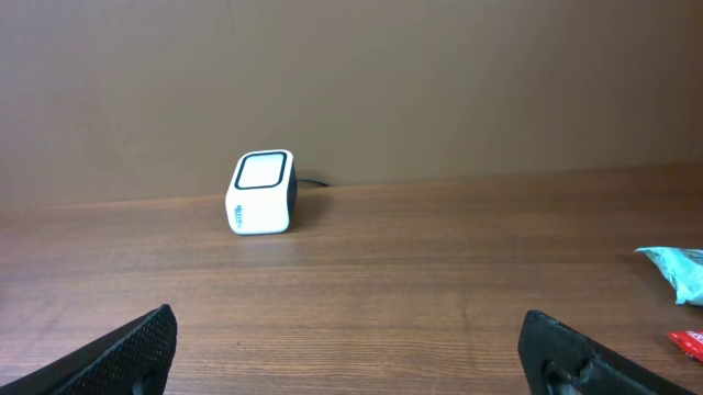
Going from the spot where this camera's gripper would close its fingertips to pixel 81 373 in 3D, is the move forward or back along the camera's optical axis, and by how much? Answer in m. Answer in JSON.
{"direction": "back", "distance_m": 0.032}

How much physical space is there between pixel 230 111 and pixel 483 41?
0.417 metres

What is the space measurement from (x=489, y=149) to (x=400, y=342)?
1.313 feet

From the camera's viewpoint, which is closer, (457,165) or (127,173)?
(457,165)

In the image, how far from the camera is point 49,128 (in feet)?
2.093

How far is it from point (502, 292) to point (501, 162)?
309mm

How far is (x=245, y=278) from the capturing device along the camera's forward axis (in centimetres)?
42.6

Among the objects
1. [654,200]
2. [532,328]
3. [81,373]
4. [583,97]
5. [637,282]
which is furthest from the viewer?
[583,97]

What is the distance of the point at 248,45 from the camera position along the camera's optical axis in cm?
55.2

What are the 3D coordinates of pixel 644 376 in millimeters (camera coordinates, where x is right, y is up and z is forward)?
(51, -31, 61)

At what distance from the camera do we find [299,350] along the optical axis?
32.2cm

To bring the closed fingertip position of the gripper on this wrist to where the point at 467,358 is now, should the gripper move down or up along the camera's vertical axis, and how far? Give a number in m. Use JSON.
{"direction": "down", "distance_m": 0.101}

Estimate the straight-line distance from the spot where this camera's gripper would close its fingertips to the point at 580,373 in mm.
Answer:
53

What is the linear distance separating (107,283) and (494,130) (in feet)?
1.985

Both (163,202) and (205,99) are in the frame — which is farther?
(163,202)

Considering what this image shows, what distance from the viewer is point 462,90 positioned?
1.837 ft

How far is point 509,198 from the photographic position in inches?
21.10

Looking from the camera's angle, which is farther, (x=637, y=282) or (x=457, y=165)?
(x=457, y=165)

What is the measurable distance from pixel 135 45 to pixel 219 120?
6.61 inches

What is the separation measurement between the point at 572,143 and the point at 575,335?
613mm

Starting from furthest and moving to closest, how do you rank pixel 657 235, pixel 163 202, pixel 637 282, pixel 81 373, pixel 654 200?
pixel 163 202 → pixel 654 200 → pixel 657 235 → pixel 637 282 → pixel 81 373

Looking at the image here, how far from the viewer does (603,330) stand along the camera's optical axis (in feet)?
1.005

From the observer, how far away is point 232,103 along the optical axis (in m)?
0.595

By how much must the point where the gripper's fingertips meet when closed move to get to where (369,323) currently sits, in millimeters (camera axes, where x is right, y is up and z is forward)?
(21, -87, 248)

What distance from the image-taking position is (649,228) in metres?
0.431

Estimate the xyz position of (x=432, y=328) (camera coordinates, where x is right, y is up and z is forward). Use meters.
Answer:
(0.078, -0.123, 0.329)

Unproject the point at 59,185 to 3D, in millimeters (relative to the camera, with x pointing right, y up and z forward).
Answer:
(-564, 21, 690)
